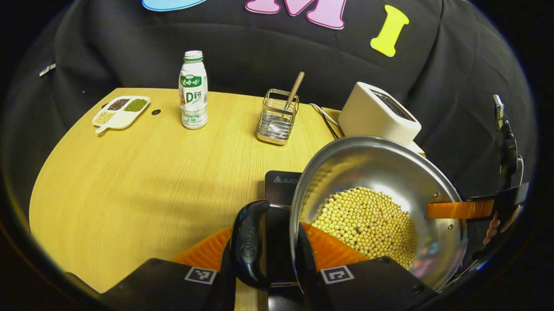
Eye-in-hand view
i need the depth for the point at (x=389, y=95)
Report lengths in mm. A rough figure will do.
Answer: The depth is 408 millimetres.
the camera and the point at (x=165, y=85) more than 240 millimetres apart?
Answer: yep
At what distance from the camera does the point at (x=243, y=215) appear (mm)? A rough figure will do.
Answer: It's 129 millimetres away.
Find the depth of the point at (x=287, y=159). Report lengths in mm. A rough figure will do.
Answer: Roughly 394 millimetres.
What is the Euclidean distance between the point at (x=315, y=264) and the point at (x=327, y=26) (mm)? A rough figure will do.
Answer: Around 706 millimetres, point to point.
